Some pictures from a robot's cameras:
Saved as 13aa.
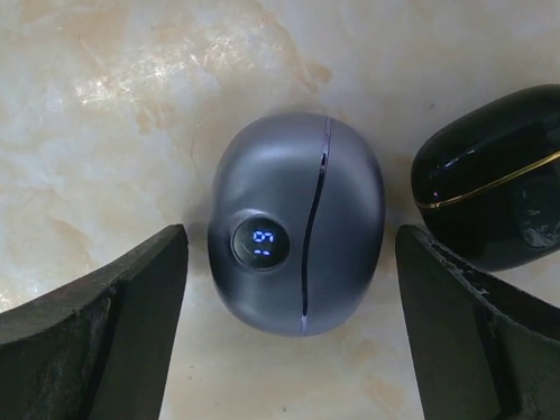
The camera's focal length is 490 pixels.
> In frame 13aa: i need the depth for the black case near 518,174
12.2 cm
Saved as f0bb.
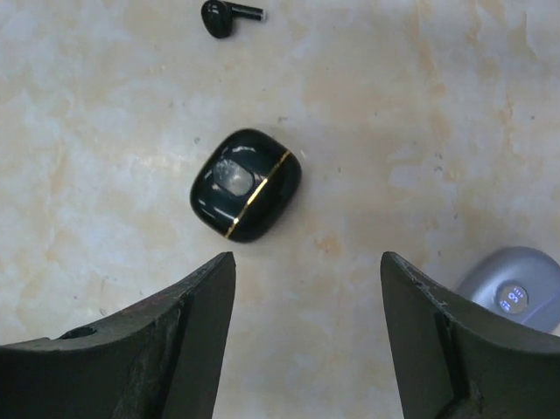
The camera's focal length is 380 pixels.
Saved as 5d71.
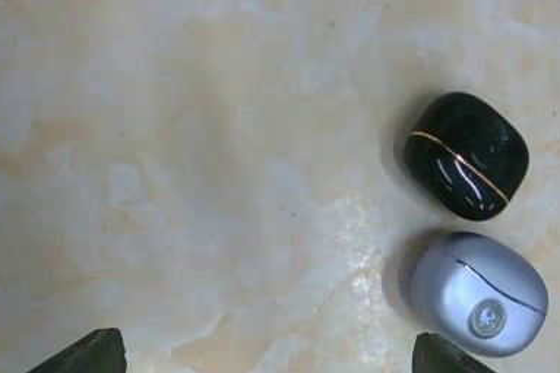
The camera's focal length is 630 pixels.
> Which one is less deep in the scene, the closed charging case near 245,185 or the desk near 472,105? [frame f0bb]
the closed charging case
